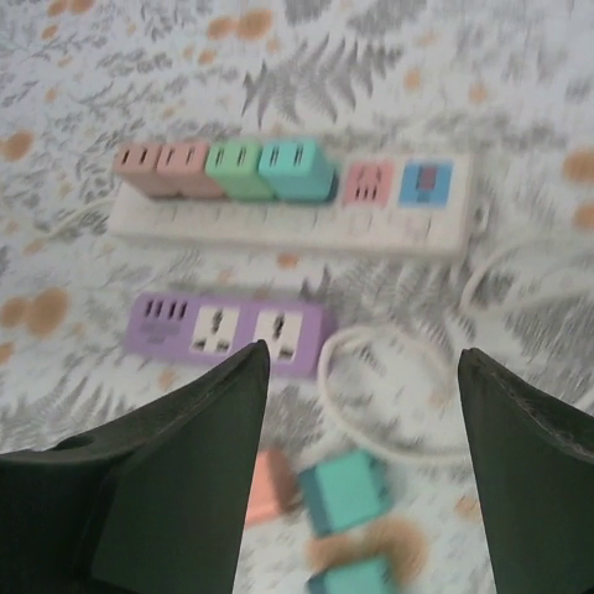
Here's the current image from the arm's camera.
L/R of the teal plug at (296, 170) w.r.t. gripper ... left
end effector to the teal plug at (296, 170) axial ... 184 millimeters
